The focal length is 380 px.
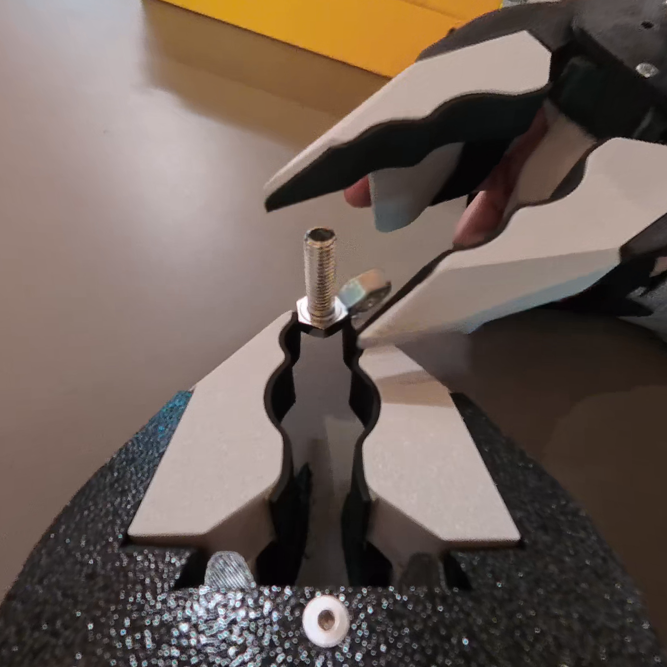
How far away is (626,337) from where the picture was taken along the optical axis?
225mm

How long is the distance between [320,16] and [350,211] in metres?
0.18

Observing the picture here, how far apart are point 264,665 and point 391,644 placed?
0.62 inches

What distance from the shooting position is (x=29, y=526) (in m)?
0.13

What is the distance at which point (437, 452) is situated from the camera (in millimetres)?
78

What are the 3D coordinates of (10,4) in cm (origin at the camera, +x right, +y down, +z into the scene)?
(-24.0, -24.2, 29.2)

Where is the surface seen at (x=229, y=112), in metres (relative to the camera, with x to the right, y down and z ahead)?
(-0.072, -0.151, 0.271)

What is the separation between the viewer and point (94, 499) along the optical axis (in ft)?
0.21

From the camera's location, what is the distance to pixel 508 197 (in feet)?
0.52

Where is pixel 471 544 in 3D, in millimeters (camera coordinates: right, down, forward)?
(23, 35, 62)

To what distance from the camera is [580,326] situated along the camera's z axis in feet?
0.73

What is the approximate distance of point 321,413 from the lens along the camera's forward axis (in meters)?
0.17

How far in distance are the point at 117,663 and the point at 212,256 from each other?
0.18 m

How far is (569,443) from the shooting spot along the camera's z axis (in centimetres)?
18.1

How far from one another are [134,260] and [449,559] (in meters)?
0.19

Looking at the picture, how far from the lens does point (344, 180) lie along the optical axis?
0.12 m
